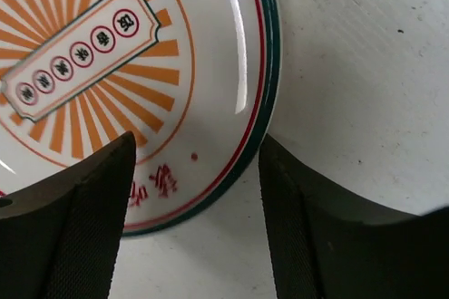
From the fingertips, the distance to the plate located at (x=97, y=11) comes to 7cm.
